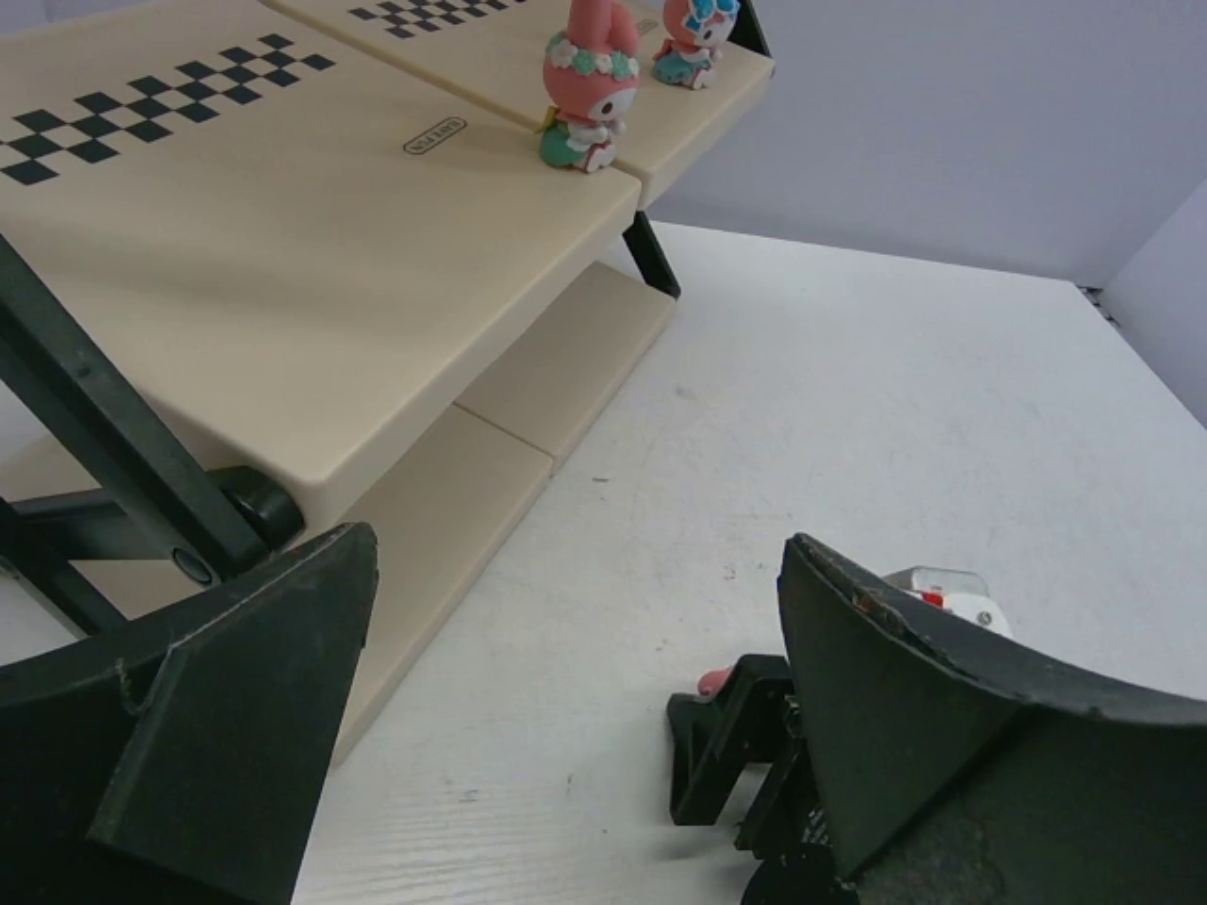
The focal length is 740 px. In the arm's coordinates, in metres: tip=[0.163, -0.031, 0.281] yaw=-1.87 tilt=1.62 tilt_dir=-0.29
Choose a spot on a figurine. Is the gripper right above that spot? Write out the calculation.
Figurine: pixel (593, 55)
Spot straight below the gripper: (442, 873)
Gap right in the image ≈ -0.003 m
Gap up in the image ≈ 0.233 m
Image right, in the arm's axes = (cos(yaw), sin(yaw)) = (cos(-1.87), sin(-1.87)) = (-0.295, -0.956)
Image up, in the arm's axes = (-sin(yaw), cos(yaw)) = (0.956, -0.295)
Move = gap right * image right + gap up * image up = -0.003 * (-0.295, -0.956) + 0.233 * (0.956, -0.295) = (0.224, -0.066) m
Goal = tip + move = (0.163, -0.031) + (0.224, -0.066) = (0.387, -0.097) m
Distance to move = sqrt(0.224^2 + (-0.066)^2) = 0.234 m
Lined up (within 0.02 m)? 0.234 >= 0.02, so no
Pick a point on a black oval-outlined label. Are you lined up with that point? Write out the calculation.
Black oval-outlined label: pixel (455, 123)
Spot straight below the gripper: (442, 873)
Gap right in the image ≈ -0.056 m
Gap up in the image ≈ 0.256 m
Image right, in the arm's axes = (cos(yaw), sin(yaw)) = (cos(-1.87), sin(-1.87)) = (-0.295, -0.956)
Image up, in the arm's axes = (-sin(yaw), cos(yaw)) = (0.956, -0.295)
Move = gap right * image right + gap up * image up = -0.056 * (-0.295, -0.956) + 0.256 * (0.956, -0.295) = (0.261, -0.022) m
Goal = tip + move = (0.163, -0.031) + (0.261, -0.022) = (0.424, -0.053) m
Distance to move = sqrt(0.261^2 + (-0.022)^2) = 0.262 m
Lined up (within 0.02 m)? 0.262 >= 0.02, so no
